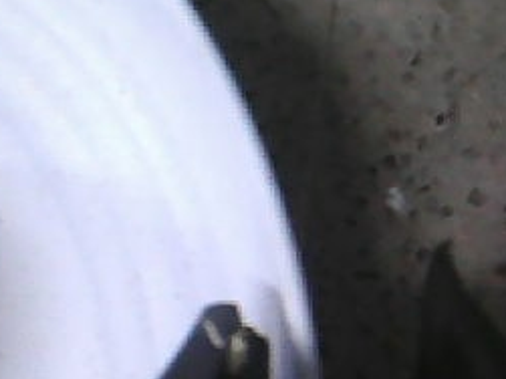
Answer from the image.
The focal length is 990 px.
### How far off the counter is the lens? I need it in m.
0.145

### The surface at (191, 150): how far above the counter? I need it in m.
0.021

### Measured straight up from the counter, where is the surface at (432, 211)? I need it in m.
0.000

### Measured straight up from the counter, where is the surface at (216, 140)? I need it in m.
0.028

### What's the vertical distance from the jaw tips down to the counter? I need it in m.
0.027

